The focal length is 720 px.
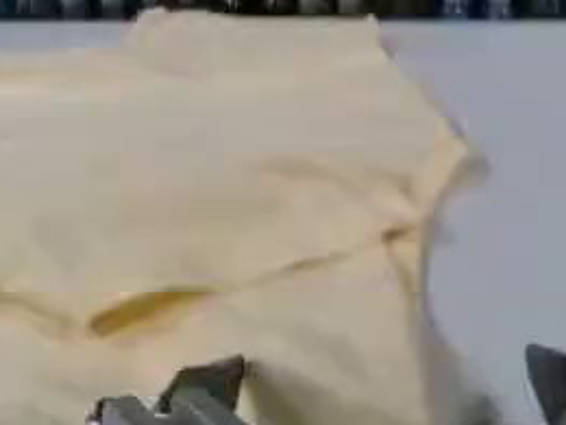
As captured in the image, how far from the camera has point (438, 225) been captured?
1.022 feet

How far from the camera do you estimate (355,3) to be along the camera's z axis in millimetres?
1271

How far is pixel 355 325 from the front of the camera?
0.866ft

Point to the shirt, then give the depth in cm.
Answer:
[57, 195], 35.4 cm

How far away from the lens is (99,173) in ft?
1.206

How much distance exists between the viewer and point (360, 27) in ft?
1.658

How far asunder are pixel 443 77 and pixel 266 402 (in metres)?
0.266

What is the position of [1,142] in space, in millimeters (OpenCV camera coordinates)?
(-148, -37, 404)

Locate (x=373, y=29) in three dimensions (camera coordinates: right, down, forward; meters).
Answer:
(0.064, -0.127, 0.498)

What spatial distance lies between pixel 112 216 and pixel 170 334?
0.086 metres

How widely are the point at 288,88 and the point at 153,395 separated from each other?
238mm

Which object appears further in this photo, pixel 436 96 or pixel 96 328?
pixel 436 96

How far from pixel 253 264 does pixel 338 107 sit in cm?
14.4

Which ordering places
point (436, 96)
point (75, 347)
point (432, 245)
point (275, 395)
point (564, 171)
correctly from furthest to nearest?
point (436, 96) > point (564, 171) > point (432, 245) > point (75, 347) > point (275, 395)

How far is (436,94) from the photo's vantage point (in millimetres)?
416

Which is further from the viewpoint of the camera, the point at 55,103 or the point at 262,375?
the point at 55,103

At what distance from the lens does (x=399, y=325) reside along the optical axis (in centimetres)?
26.2

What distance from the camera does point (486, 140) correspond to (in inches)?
14.53
